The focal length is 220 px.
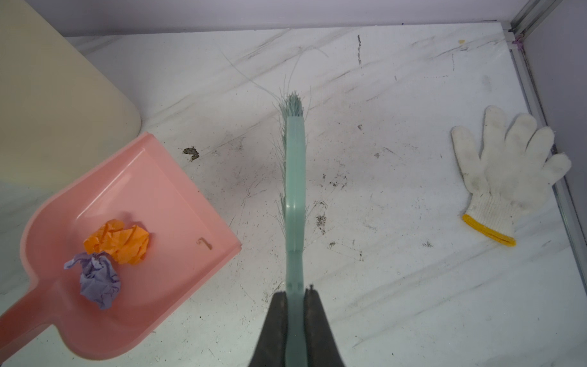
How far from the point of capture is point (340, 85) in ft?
1.328

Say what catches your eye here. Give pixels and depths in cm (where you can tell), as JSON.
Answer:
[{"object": "green brush", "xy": [295, 192]}, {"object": "tabletop", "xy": [405, 292], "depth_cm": 30.2}, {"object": "white glove", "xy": [505, 173], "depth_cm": 33.1}, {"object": "paper scraps", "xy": [118, 240], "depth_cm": 19.1}]

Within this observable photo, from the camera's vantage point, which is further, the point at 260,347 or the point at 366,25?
the point at 366,25

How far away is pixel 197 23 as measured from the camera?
1.575 feet

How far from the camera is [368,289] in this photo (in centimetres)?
30.6

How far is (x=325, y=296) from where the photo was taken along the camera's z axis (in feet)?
1.008

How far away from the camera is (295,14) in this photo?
455 millimetres

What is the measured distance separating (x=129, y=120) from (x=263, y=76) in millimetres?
255

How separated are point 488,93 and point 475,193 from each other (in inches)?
7.33

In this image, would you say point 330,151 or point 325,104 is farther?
point 325,104

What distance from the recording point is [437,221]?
12.79 inches

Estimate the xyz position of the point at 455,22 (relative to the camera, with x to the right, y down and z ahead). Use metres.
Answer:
(0.337, -0.313, 0.440)

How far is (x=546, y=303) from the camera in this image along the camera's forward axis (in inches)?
11.28

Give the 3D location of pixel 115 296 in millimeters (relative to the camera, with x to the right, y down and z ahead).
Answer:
(-151, 89, 185)

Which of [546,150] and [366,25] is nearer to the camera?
[546,150]

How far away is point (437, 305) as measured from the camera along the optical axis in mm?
295

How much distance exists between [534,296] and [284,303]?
395 millimetres

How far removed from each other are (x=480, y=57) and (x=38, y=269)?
0.655 meters
